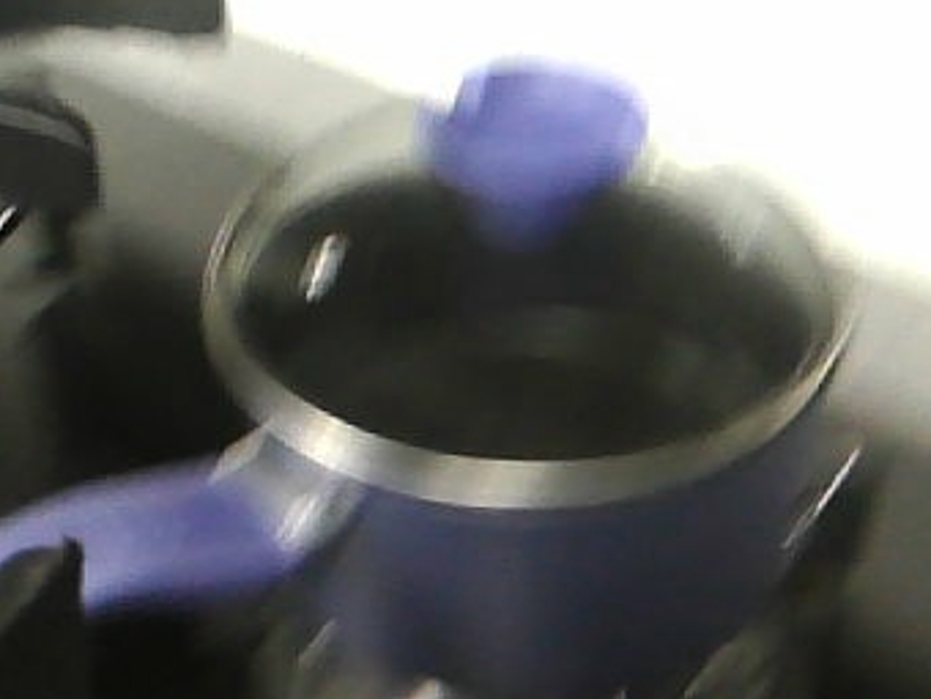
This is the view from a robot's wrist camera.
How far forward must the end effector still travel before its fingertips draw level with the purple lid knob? Approx. 24.5 centimeters
